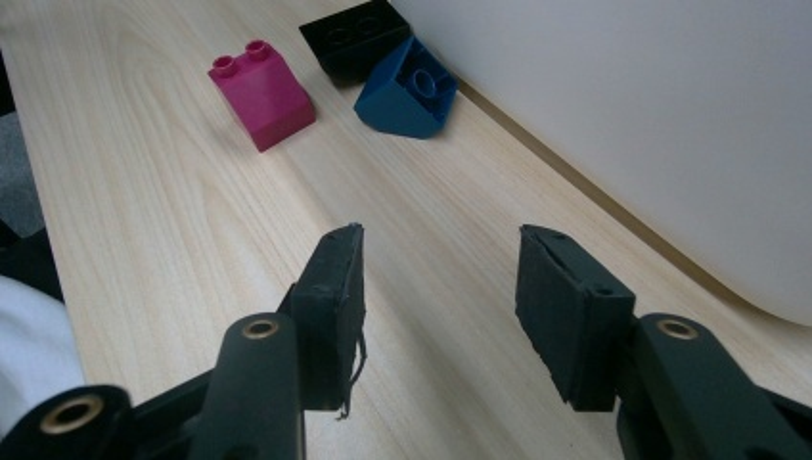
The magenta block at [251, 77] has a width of 3.0 centimeters.
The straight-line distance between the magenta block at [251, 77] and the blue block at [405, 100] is 7.0 centimeters.
